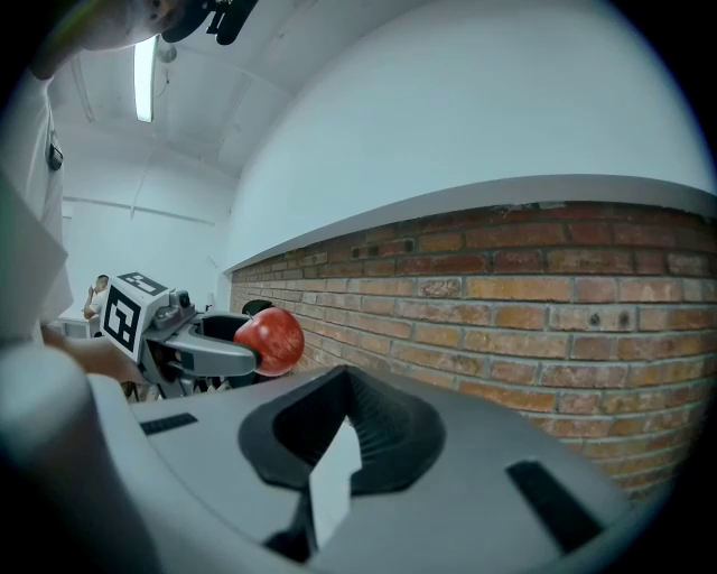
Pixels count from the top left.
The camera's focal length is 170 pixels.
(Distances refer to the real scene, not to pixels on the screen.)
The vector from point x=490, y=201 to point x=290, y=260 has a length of 862 millimeters.
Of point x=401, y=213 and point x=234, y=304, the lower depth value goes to point x=401, y=213.
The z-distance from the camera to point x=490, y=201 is 262 millimeters.
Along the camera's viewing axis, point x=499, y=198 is 247 millimeters out.
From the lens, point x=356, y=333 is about 535 millimeters away.
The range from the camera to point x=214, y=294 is 1757 millimeters.
